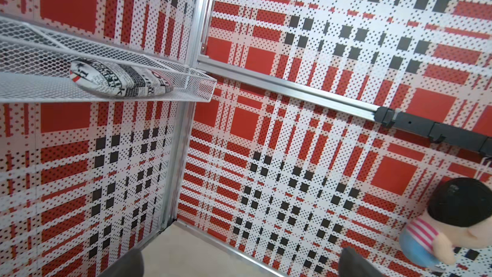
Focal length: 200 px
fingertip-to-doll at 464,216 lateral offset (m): right: 0.371
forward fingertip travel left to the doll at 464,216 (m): 0.184
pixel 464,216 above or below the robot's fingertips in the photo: above
